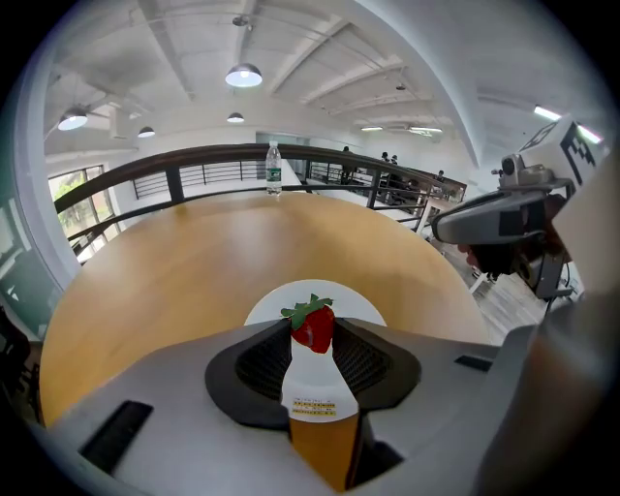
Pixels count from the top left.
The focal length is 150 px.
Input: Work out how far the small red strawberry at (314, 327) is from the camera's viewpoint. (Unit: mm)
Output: 91 mm
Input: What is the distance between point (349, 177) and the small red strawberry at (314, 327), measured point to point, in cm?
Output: 651.5 cm
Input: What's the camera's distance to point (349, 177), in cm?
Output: 566.7 cm
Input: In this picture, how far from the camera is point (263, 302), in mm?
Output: 165 mm
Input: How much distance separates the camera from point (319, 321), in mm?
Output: 94 mm
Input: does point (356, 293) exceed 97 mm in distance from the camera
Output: yes
